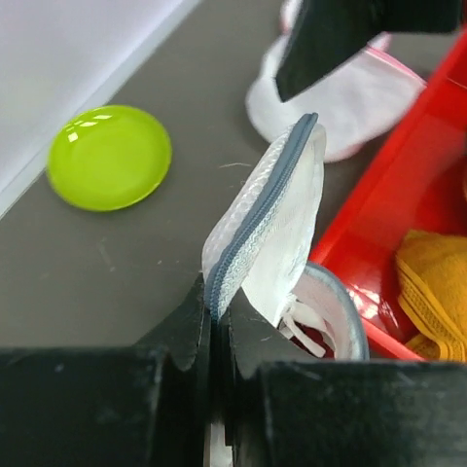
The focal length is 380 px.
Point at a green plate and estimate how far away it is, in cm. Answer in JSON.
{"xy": [109, 158], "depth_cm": 48.2}
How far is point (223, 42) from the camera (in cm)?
56.8
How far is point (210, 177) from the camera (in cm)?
48.3
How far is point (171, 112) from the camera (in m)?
0.518
